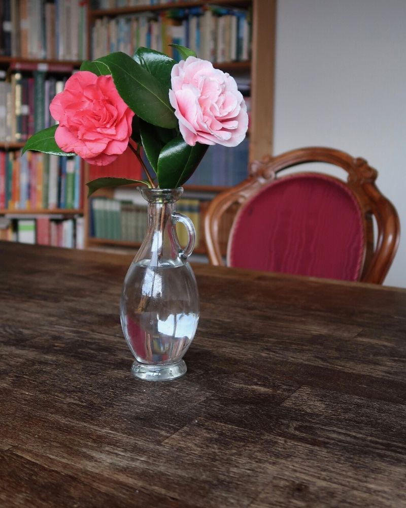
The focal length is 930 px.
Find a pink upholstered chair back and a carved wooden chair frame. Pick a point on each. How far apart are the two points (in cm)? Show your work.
Pink upholstered chair back: at (308, 220), depth ≈ 236.2 cm
Carved wooden chair frame: at (353, 183), depth ≈ 230.2 cm
Offset in the image plane ≈ 13.9 cm
Depth offset = 236.2 − 230.2 = 6.0 cm
Distance = √(offset in the image plane² + depth offset²) = √(13.9² + 6.0²) = 15.1 cm
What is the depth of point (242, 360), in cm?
158.2
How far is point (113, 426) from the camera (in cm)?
139.0
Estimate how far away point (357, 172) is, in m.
2.29
